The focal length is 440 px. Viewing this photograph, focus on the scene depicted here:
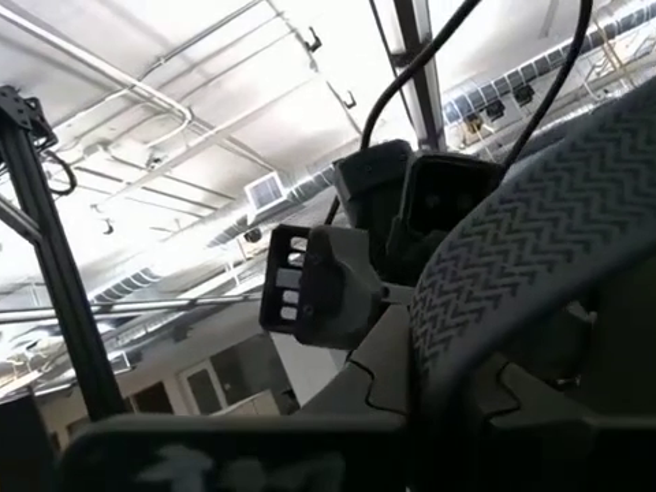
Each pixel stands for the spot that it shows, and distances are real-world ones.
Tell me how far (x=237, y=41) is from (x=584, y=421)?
306.2 centimetres

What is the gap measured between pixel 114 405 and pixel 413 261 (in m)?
0.543

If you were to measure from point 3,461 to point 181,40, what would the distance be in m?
2.273

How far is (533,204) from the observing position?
8.0 centimetres

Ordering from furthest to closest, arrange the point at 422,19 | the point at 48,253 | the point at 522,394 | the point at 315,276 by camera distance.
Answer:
the point at 422,19, the point at 48,253, the point at 315,276, the point at 522,394

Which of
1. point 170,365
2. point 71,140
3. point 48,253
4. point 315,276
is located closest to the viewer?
point 315,276

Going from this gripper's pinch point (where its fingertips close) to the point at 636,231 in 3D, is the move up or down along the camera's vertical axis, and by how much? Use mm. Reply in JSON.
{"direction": "up", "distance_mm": 22}

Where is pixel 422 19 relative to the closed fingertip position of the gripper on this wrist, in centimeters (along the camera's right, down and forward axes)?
(38.0, -96.9, 171.4)

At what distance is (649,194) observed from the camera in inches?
2.87

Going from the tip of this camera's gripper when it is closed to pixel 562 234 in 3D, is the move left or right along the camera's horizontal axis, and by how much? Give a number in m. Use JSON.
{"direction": "right", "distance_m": 0.022}

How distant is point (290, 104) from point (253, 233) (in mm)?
1713

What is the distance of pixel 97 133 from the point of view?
2.957m

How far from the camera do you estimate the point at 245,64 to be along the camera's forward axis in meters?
2.939

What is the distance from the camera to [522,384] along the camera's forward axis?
2.48 inches

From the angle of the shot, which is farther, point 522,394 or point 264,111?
point 264,111

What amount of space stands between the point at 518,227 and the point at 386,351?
3.4 centimetres

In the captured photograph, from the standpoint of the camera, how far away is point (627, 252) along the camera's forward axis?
0.071m

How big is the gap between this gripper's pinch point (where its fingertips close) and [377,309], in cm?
5.9

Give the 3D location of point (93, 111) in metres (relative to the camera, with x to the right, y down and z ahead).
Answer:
(-1.395, -0.807, 2.772)

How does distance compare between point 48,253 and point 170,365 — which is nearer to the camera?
point 48,253

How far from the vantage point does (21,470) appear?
213.4 cm

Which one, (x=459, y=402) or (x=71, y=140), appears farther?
(x=71, y=140)

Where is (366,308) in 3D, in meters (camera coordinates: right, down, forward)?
(0.015, 0.024, 0.171)

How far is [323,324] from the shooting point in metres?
0.210

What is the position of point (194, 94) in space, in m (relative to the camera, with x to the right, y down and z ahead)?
(-0.866, -0.992, 2.988)

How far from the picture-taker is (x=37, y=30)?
2177mm

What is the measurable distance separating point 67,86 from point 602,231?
2.990m
